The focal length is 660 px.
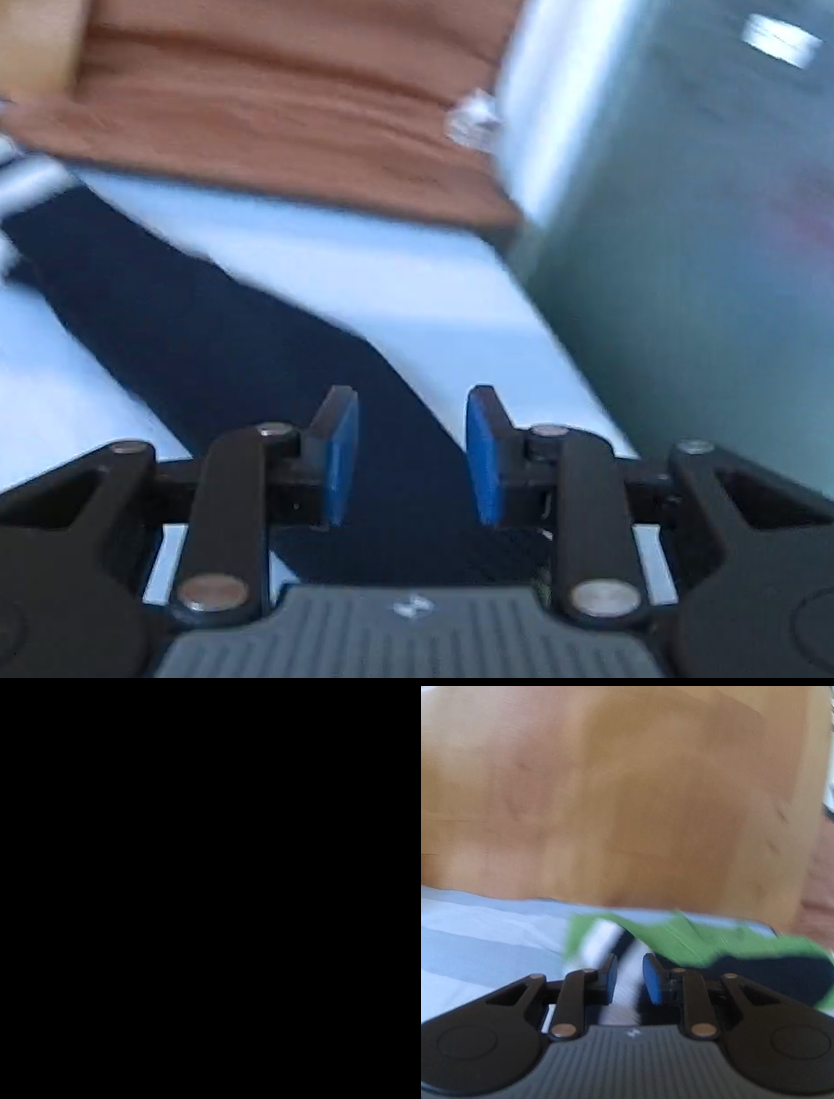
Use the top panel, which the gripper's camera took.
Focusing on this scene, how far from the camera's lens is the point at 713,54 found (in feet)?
1.36

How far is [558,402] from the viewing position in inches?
11.87

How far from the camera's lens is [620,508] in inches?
2.98

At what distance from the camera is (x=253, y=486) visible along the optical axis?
80mm

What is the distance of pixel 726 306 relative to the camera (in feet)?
1.41

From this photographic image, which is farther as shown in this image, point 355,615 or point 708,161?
point 708,161

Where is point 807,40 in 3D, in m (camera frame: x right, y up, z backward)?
(0.259, 0.188, -0.347)

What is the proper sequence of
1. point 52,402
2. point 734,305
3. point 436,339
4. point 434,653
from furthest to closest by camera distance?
point 734,305 → point 436,339 → point 52,402 → point 434,653

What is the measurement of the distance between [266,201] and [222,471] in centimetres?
31.6

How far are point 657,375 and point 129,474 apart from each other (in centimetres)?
45.4

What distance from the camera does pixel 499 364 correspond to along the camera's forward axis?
1.025ft

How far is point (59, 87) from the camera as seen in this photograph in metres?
0.38

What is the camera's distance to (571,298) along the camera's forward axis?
0.55 meters

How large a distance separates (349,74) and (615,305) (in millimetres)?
273

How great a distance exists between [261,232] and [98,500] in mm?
289

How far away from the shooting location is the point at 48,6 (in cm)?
35.6

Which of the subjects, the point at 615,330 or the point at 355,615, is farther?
the point at 615,330

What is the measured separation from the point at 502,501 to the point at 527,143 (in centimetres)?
50.4

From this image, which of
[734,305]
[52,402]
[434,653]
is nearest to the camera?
[434,653]

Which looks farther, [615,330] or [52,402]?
[615,330]

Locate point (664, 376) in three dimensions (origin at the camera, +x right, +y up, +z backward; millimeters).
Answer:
(185, -31, -473)

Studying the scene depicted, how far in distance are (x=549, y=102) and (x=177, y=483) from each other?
0.52 metres

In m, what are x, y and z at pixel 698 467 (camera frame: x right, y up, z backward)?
(0.038, -0.018, -0.084)
